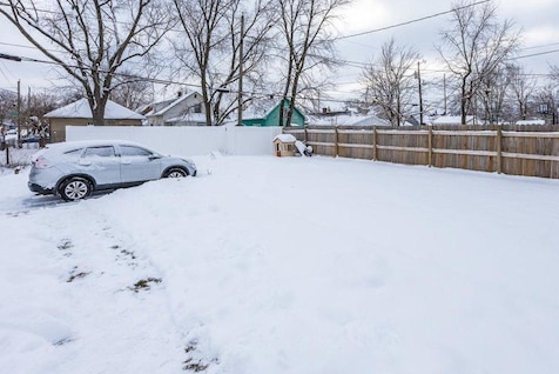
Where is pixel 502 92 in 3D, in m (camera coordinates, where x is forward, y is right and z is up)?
(45.54, 26.61, 11.31)

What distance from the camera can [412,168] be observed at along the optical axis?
1268cm

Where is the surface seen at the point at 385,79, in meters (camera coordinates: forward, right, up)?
(36.28, 9.99, 10.08)

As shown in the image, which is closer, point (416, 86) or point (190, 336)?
point (190, 336)

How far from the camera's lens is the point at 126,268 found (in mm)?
5004

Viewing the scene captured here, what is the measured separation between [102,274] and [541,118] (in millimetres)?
62608

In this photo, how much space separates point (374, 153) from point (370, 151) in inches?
14.9

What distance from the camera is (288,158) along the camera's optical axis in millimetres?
17843

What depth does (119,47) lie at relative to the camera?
77.8 feet

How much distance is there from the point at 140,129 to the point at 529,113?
5545 centimetres

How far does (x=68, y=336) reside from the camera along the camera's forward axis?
3392 mm

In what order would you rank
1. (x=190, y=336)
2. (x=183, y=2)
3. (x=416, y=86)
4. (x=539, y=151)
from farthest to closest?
(x=416, y=86) → (x=183, y=2) → (x=539, y=151) → (x=190, y=336)

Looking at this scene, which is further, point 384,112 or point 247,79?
point 384,112

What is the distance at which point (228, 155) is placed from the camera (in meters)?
20.0

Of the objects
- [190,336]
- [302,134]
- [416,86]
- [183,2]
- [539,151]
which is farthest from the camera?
[416,86]

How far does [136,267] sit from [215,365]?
250 centimetres

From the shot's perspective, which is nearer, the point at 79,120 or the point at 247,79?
the point at 247,79

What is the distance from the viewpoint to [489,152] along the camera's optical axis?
10929 millimetres

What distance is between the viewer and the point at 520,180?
378 inches

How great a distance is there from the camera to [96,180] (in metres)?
10.1

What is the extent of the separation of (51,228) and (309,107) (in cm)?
2414

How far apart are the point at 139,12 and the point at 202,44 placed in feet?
15.7

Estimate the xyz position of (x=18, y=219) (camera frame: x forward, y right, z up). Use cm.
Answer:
(769, -488, -60)
